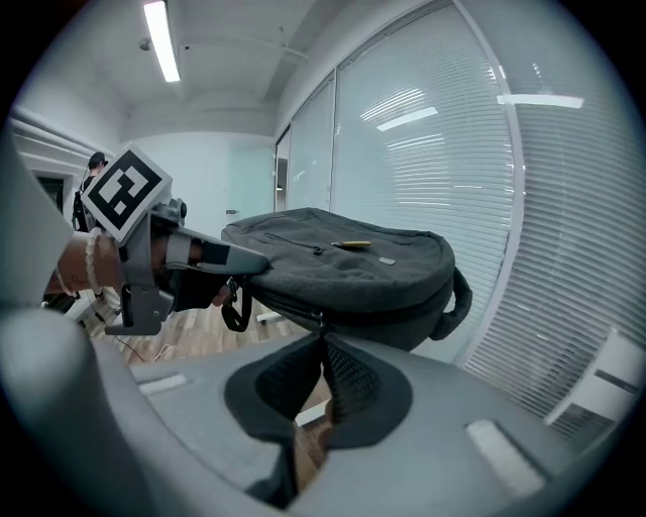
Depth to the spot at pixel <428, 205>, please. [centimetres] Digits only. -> 57.4
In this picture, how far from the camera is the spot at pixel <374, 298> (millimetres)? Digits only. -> 111
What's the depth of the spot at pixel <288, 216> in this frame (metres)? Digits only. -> 0.382
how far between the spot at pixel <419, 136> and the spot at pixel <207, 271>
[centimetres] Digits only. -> 89.3
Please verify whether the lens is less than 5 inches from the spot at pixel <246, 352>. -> Yes.
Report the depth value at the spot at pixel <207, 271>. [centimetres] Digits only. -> 12.2
